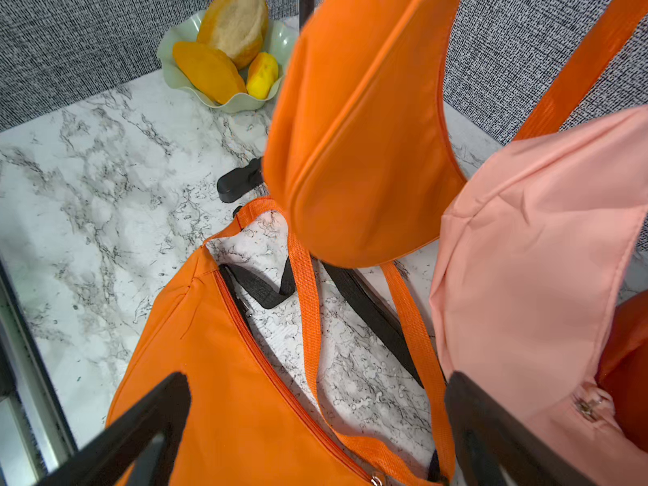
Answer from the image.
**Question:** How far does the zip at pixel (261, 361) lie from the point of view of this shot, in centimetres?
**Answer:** 29.6cm

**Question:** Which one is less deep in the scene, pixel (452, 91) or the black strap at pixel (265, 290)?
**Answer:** the black strap at pixel (265, 290)

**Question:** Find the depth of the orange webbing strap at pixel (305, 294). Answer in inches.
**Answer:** 13.4in

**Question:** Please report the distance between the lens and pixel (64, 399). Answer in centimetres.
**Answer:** 27.9cm

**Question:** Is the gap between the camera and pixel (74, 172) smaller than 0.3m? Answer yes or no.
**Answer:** no

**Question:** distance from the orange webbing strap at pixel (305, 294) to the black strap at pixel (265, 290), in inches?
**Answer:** 2.0in

